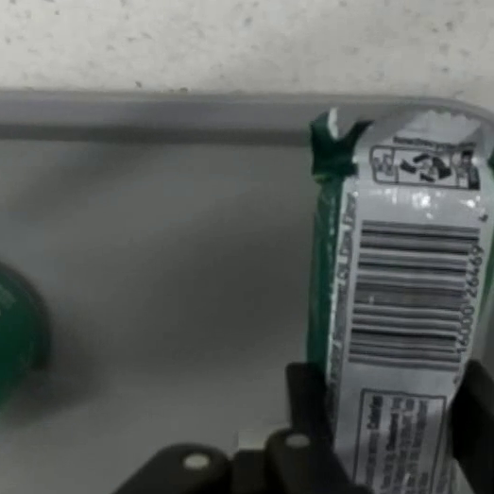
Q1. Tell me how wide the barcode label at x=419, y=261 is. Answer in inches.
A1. 1.0

